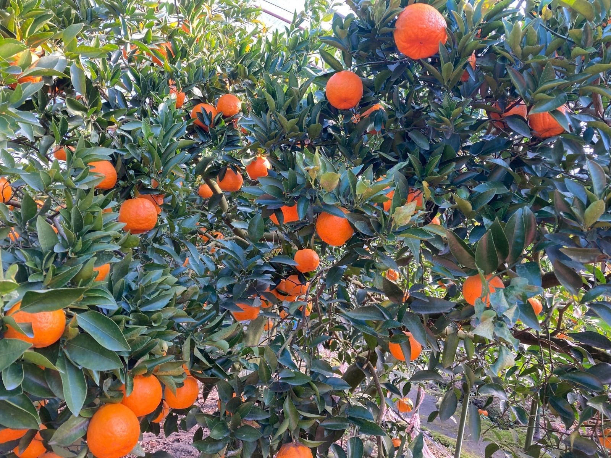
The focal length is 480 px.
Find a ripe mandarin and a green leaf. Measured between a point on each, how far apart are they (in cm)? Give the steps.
Ripe mandarin: pixel (39, 326), depth: about 64.4 cm
Green leaf: pixel (50, 299), depth: about 62.3 cm
Difference across the image: about 4.7 cm
Depth difference = 64.4 - 62.3 = 2.1 cm
Straight-line distance = sqrt(difference across the image^2 + depth difference^2) = sqrt(4.7^2 + 2.1^2) = 5.1 cm
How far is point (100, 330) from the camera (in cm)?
68.3
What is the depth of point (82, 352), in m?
0.693
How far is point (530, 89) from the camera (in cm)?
93.7
